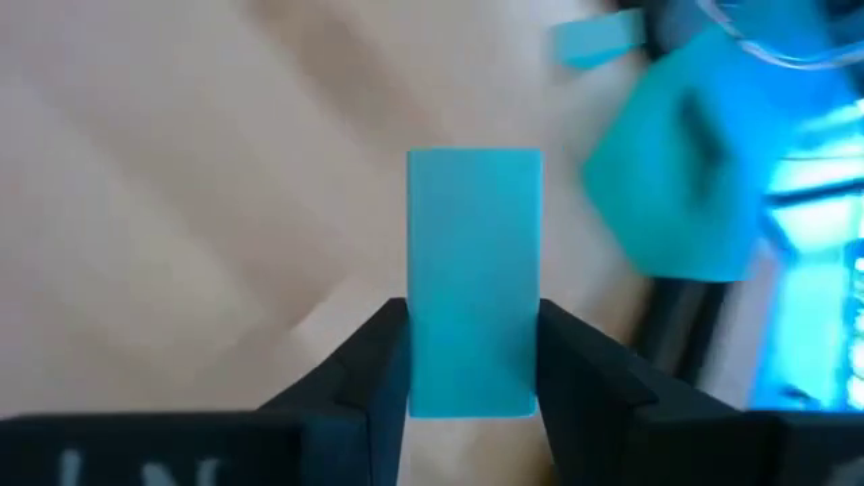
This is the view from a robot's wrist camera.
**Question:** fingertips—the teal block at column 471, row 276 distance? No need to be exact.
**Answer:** Around 0.02 metres, I'd say.

